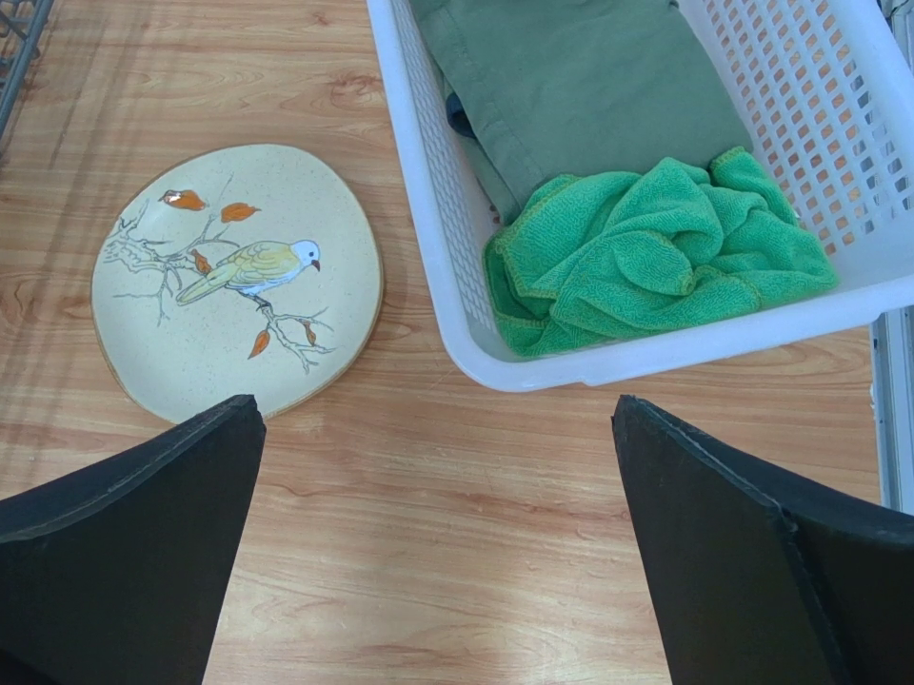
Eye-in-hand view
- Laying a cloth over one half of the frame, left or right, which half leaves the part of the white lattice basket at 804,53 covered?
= right
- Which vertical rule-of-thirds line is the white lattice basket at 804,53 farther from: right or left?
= left
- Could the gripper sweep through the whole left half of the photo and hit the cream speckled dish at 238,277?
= yes
